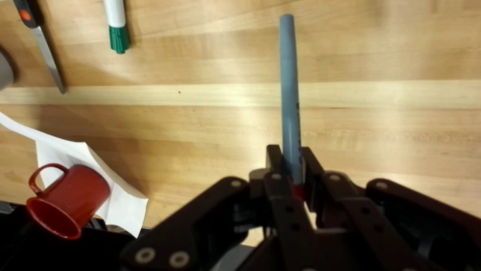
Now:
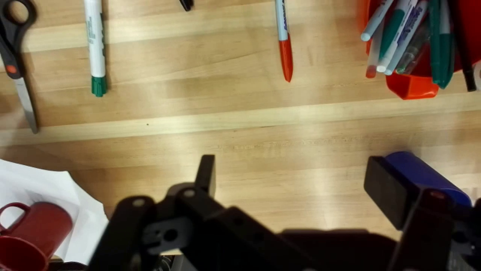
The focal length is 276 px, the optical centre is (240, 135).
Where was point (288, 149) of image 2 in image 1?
[367, 142]
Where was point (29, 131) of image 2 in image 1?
[57, 90]
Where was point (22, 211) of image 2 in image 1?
[62, 173]
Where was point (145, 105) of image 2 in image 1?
[176, 68]
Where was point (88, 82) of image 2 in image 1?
[107, 34]
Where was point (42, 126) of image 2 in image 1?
[69, 86]
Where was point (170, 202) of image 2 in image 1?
on the gripper
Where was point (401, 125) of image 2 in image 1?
out of view
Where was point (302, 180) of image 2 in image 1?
hidden
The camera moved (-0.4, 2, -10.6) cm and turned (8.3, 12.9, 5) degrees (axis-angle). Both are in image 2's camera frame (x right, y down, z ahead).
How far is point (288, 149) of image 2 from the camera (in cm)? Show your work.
In image 1: (367, 142)
Lens distortion: small
Corrected for the turn = (367, 142) rotated by (-8.3, -12.9, -5) degrees = (300, 173)
Disparity in y = 173 - 149 = 24 px
Pixels from centre = 173 - 135 = 38 px
Depth = (focal length * move down - pixels from centre * move ahead) / disparity = (276 * 2 - 38 * (-10.6)) / 24 = (552 - (-402.8)) / 24 = 954.8 / 24 = 39.8 cm
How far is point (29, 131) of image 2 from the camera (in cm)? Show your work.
In image 1: (57, 90)
Lens distortion: small
Corrected for the turn = (57, 90) rotated by (-8.3, -12.9, -5) degrees = (-50, 148)
Disparity in x = -50 - 29 = -79 px
Pixels from centre = -50 - 240 = -290 px
Depth = (focal length * move right - pixels from centre * move ahead) / disparity = (276 * (-0.4) - (-290) * (-10.6)) / (-79) = (-110.4 - 3074) / (-79) = -3184.4 / (-79) = 40.3 cm
